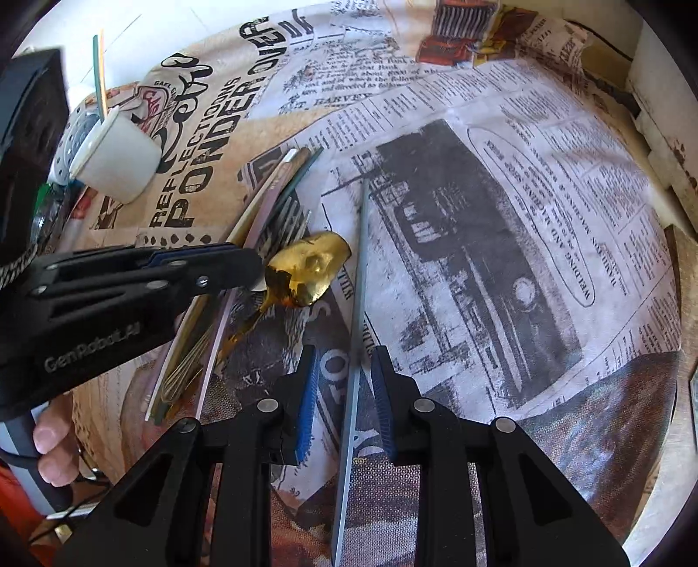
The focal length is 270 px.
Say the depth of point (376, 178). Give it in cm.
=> 14.9 cm
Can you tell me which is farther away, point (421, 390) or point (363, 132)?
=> point (363, 132)
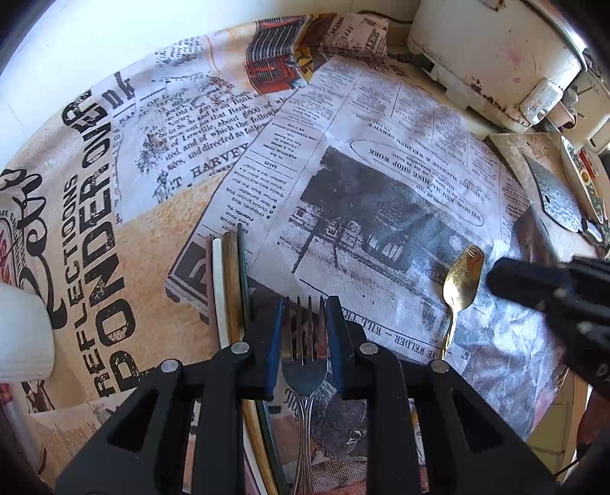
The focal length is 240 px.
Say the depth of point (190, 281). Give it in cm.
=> 13.0 cm
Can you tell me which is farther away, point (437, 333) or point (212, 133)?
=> point (212, 133)
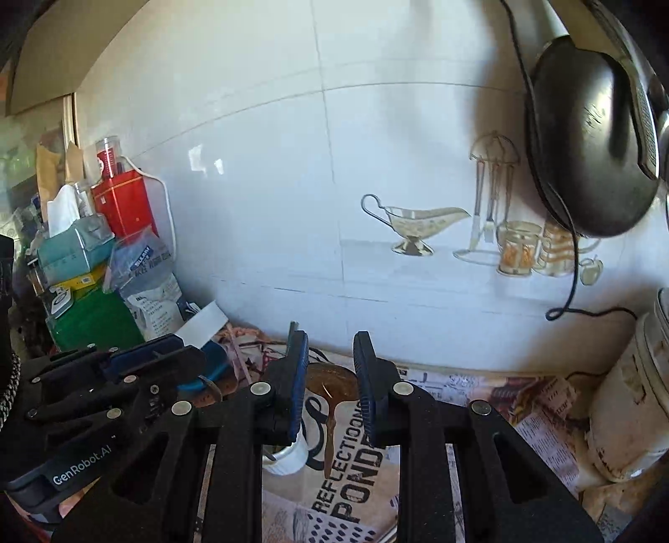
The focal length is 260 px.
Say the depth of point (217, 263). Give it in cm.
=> 46.9 cm
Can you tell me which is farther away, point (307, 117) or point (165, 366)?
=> point (307, 117)
